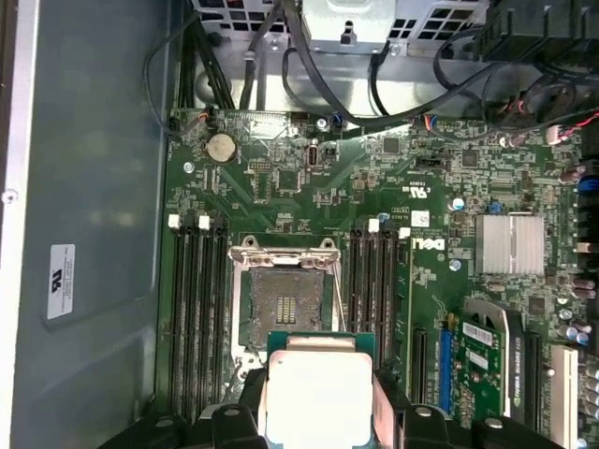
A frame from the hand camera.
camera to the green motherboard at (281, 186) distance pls 0.270 meters
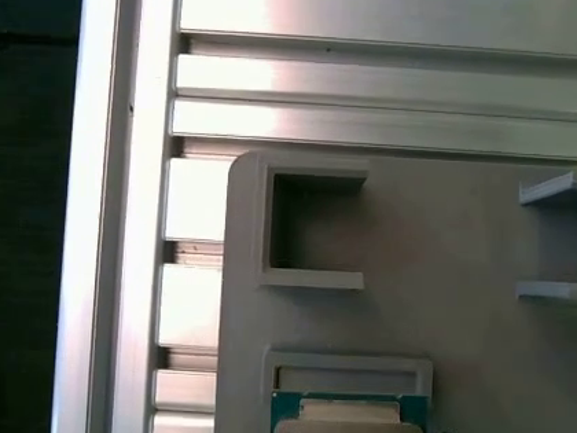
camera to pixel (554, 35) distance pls 0.209 meters
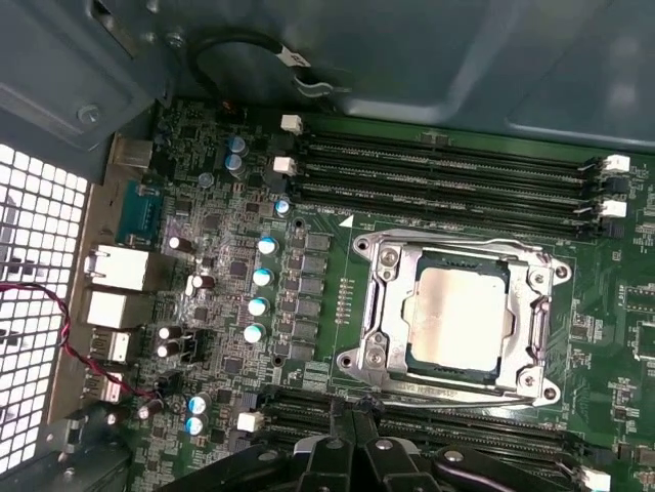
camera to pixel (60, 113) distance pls 0.132 meters
